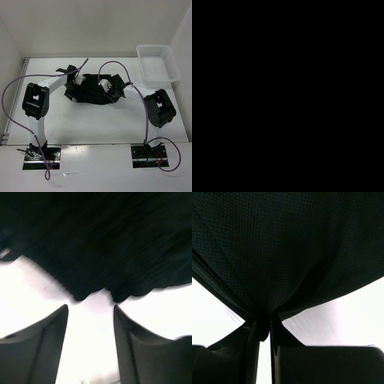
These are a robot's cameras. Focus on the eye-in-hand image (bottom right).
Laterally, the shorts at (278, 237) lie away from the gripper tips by 1 cm right.
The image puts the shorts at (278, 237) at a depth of 12 cm.
